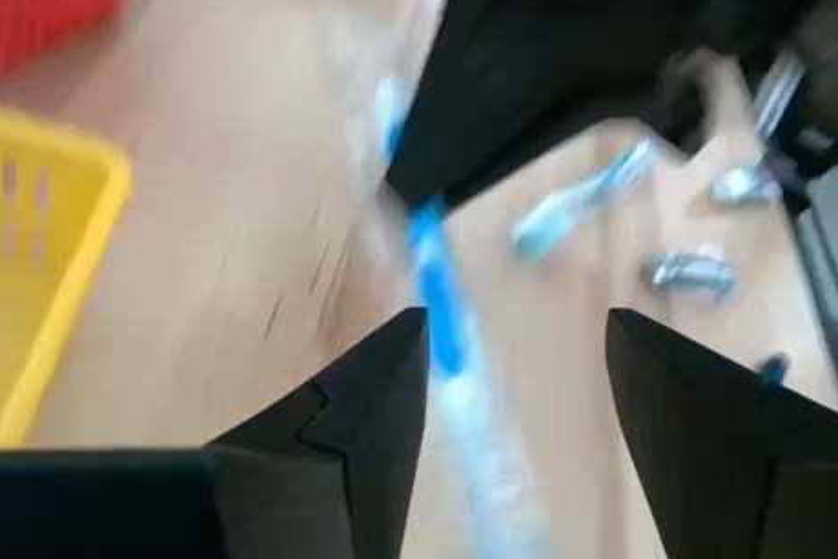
1. For the part of the yellow basket seen at (2, 188) to be deleted by the crop, which half of the frame should be trimmed off, left or right?
left
2. If the image were mirrored left to right before planning, on which side, left or right, would the yellow basket seen at (2, 188) appear?
right
